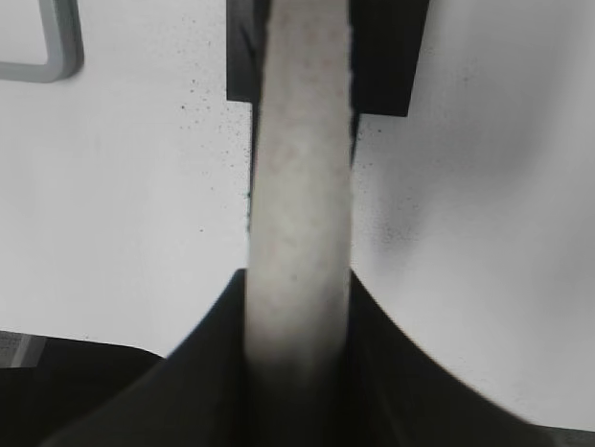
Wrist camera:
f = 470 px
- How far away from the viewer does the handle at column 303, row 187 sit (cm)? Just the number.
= 8.3
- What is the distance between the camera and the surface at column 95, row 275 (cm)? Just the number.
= 26.6
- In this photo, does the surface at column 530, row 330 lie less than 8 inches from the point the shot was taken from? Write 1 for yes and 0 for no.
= 0
